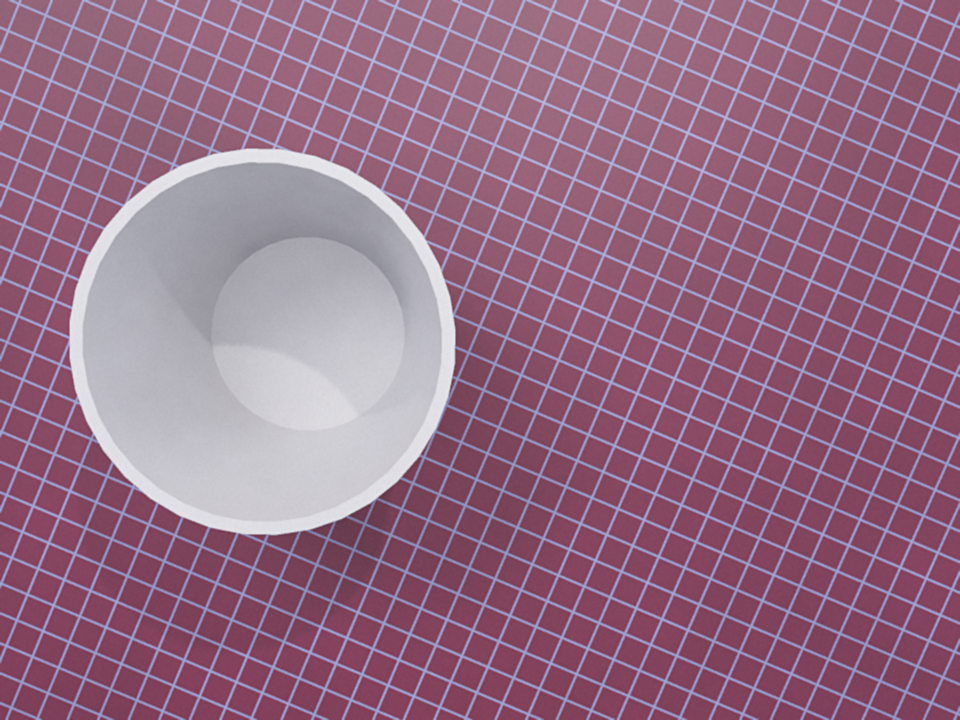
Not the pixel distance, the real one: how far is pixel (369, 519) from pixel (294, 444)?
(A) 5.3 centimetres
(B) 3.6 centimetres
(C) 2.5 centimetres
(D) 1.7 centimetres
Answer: B
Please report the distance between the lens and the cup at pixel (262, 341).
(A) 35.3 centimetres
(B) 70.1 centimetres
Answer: A
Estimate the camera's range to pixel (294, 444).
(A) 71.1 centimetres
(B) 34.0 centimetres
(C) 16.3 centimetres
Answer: B
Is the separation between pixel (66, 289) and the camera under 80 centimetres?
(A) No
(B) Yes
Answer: B
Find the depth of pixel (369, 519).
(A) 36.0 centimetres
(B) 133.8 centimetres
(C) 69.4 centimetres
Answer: A
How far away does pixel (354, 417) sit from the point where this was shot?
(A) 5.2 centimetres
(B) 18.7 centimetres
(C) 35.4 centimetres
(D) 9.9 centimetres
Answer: C
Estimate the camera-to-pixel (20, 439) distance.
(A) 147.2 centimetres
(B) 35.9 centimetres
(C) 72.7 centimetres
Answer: B
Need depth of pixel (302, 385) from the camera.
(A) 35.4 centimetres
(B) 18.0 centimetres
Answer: A
